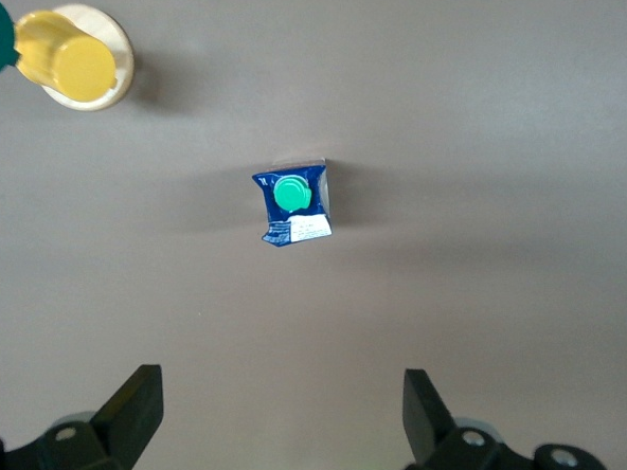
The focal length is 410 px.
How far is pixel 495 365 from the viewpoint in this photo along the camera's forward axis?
2.087 ft

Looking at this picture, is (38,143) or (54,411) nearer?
(38,143)

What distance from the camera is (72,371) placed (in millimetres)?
640

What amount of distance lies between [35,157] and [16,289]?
0.672 ft

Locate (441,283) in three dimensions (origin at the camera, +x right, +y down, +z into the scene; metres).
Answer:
(0.189, 0.071, 0.608)

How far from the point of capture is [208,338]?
62.8cm

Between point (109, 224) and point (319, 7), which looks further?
point (109, 224)

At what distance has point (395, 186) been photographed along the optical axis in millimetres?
578

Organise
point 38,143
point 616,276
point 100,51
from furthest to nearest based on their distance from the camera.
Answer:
point 616,276 → point 38,143 → point 100,51

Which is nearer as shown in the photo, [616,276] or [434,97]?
[434,97]

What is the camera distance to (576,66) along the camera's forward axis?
0.544m

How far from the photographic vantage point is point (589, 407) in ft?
2.137

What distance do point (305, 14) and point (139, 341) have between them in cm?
53.0

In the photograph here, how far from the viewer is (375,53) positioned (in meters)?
0.541

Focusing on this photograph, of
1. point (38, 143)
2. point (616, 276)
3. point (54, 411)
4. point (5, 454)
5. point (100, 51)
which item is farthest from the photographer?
point (54, 411)

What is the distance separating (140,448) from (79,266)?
0.555 m

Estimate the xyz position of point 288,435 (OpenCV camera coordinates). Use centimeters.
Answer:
(-4.1, 32.7, 66.4)

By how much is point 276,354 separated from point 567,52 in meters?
0.585

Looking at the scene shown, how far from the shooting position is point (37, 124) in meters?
0.560

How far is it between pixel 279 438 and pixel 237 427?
0.070 m

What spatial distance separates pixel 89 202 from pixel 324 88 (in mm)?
370

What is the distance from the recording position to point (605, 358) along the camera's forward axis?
633mm

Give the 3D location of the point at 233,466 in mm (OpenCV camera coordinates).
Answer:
(-134, 386, 677)
